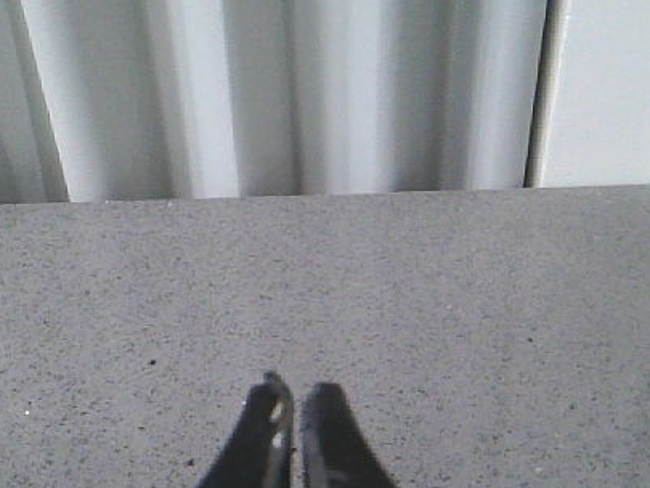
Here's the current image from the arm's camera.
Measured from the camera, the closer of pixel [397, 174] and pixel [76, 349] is pixel [76, 349].
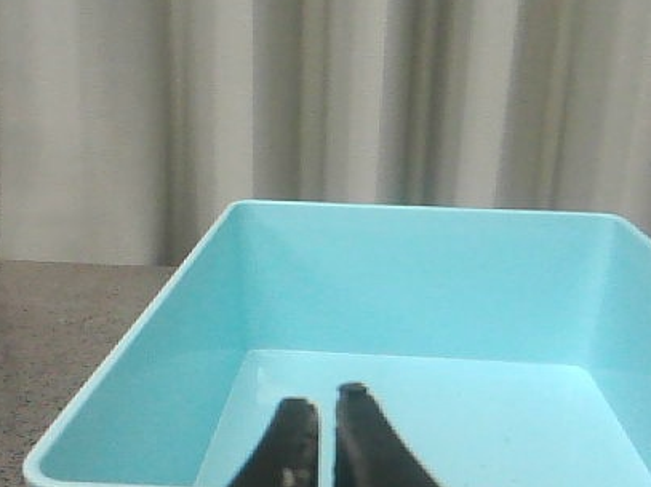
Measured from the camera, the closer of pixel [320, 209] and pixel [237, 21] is pixel [320, 209].
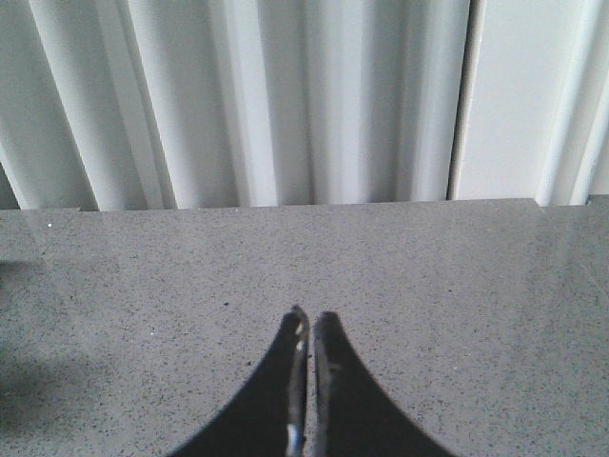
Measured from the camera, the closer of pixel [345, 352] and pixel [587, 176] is pixel [345, 352].
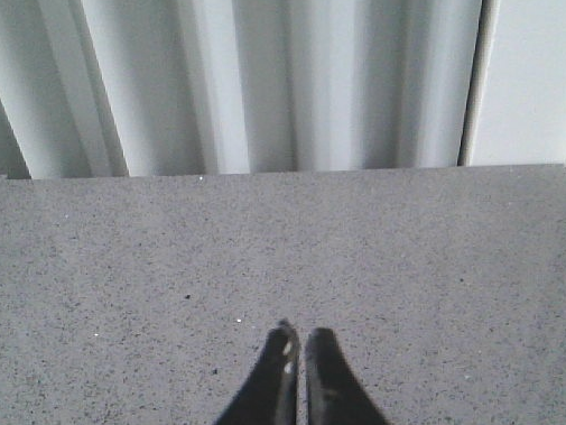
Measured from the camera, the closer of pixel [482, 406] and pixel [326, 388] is pixel [326, 388].
